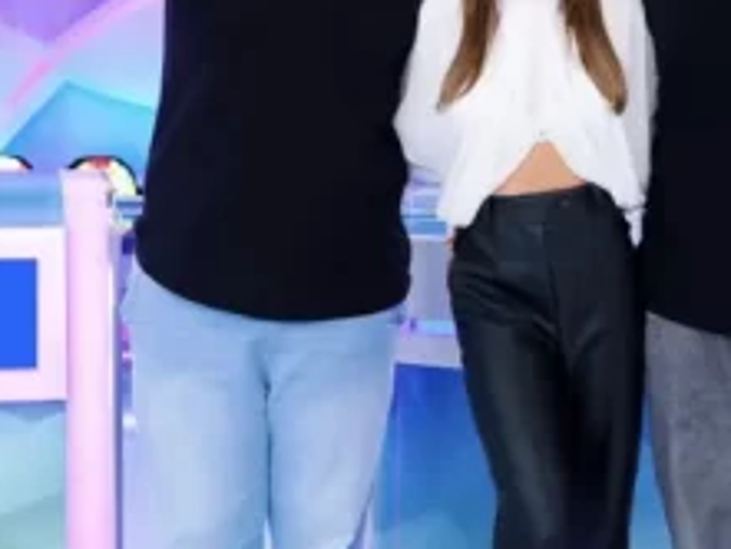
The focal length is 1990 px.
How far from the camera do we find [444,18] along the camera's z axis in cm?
254

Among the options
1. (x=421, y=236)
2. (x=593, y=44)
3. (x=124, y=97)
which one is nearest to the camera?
(x=593, y=44)

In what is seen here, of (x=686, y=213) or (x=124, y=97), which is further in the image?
(x=124, y=97)

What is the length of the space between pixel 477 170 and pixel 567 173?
11cm

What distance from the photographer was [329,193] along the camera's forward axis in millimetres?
2606

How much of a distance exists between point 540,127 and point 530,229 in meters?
0.13

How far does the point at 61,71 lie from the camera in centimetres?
753

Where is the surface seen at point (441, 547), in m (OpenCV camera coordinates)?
(0.13, 0.45, 3.33)

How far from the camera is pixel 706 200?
2477 mm

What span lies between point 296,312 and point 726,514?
0.62 m

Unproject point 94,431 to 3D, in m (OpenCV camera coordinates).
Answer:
(-0.47, 0.27, 3.55)

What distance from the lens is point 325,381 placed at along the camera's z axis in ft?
8.81

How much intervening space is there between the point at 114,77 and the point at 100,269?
4067 millimetres

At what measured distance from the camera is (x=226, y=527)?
108 inches

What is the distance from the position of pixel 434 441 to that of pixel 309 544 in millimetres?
594

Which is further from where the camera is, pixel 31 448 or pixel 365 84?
pixel 31 448

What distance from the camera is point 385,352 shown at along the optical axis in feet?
8.99

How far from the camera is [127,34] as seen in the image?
749 cm

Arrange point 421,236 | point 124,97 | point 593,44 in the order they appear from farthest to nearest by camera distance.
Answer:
1. point 124,97
2. point 421,236
3. point 593,44

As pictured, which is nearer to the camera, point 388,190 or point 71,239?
point 388,190

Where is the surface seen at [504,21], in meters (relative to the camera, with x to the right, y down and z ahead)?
(0.17, -0.32, 2.48)

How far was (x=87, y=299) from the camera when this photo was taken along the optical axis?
3.53 m

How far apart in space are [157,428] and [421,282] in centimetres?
69
